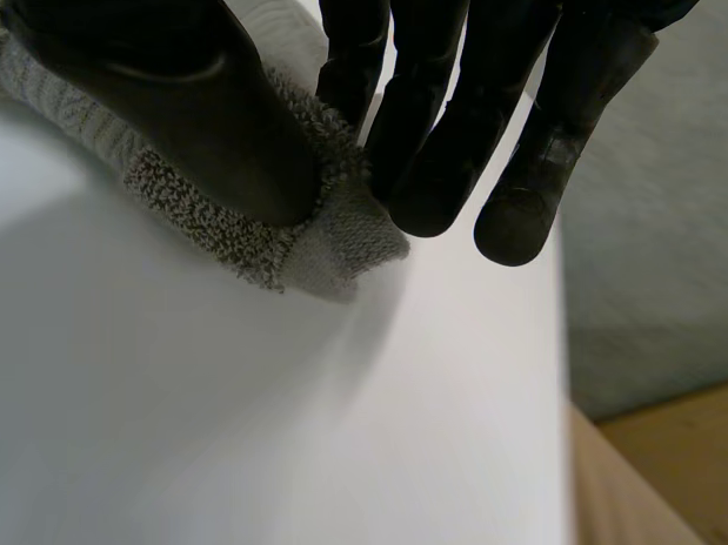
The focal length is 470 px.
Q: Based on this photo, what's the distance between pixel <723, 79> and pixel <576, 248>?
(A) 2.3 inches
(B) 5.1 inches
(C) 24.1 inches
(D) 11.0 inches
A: (D)
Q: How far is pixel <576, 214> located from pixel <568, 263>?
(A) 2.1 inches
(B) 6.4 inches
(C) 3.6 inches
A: (C)
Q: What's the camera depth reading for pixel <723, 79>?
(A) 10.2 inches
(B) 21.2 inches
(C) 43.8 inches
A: (B)
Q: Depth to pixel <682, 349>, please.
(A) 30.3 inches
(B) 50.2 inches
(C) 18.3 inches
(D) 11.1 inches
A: (A)
